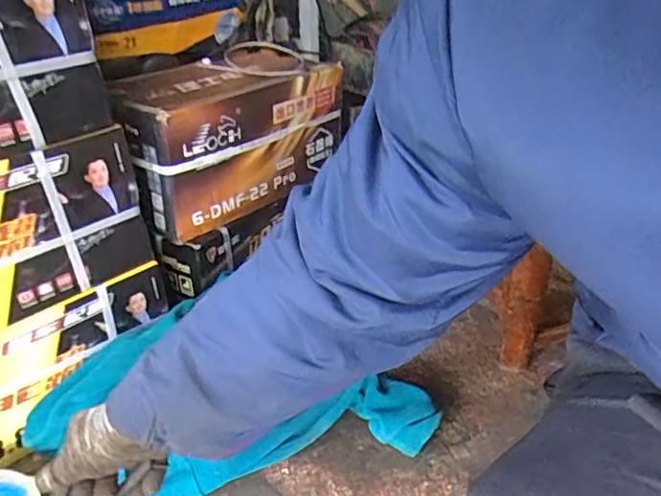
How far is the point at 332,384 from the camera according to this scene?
392 mm

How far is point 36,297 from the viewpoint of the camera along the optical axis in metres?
0.714

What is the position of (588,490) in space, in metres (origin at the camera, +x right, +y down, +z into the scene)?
(0.128, 0.121, 0.277)

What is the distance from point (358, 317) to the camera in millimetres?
345

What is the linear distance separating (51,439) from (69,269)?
221 mm

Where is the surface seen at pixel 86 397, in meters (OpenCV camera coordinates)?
(-0.319, 0.196, 0.727)

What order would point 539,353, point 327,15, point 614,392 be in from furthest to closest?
point 327,15 > point 539,353 > point 614,392

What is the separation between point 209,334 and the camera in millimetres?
403

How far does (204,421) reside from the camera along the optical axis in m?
0.418

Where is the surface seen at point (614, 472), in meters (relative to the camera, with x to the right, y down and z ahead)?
(0.146, 0.115, 0.285)

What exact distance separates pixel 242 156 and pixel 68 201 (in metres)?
0.283

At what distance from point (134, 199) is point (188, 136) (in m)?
0.116

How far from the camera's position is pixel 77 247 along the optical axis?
0.728 metres

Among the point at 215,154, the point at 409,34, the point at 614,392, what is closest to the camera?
the point at 409,34

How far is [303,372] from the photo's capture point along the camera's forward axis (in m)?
0.386

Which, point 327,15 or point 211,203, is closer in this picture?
point 211,203

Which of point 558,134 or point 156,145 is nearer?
point 558,134

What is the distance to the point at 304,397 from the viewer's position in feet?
1.310

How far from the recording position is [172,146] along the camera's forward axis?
0.774 m

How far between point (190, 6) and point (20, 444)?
0.741 metres

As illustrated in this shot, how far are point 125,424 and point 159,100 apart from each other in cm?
57.7

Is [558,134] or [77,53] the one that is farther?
[77,53]

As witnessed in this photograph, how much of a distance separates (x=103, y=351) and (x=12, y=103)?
0.337 meters
